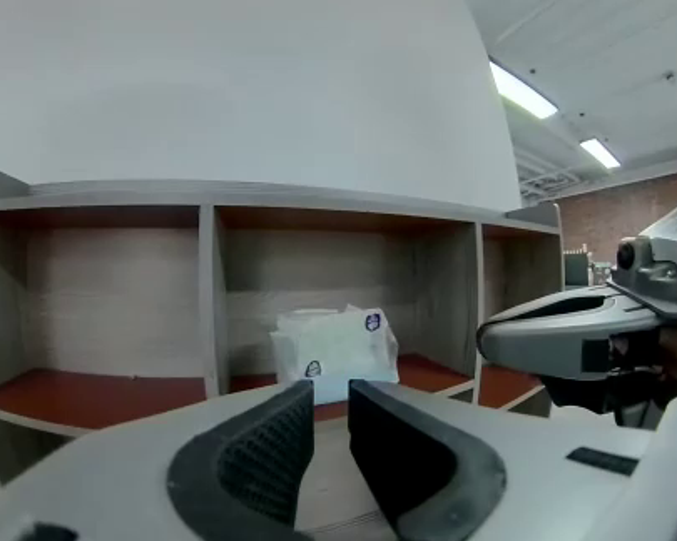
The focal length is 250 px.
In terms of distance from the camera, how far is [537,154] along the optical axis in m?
2.960

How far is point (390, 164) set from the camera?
15.93 inches

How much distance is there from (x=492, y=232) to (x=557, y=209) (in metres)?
0.161

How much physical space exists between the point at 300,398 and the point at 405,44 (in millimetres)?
664

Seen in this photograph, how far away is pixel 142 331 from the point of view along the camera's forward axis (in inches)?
11.02

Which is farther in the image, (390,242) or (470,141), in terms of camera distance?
(470,141)

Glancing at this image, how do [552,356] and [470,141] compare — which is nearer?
[552,356]

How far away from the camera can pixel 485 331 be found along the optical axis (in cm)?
14.7

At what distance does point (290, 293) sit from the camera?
1.150 feet

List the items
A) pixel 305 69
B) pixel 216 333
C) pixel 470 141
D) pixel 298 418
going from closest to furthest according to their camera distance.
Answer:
1. pixel 298 418
2. pixel 216 333
3. pixel 305 69
4. pixel 470 141

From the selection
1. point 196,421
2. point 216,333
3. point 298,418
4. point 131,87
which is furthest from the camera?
point 131,87

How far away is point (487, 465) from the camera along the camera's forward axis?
42 millimetres

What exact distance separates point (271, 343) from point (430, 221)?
265mm

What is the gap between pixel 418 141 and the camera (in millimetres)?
428

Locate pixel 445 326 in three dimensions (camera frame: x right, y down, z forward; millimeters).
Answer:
(156, 82, 352)

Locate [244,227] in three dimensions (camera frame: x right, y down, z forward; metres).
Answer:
(-0.124, -0.056, 0.319)

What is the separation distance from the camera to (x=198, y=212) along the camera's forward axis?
0.217 metres

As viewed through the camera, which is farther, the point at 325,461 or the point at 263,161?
the point at 325,461

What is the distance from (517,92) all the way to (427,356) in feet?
6.845

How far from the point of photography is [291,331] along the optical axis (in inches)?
10.51

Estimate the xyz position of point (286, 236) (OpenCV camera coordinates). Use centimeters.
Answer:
(-7.3, -4.8, 34.9)

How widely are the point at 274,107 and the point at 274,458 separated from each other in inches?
16.44

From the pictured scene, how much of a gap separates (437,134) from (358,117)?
0.173 metres
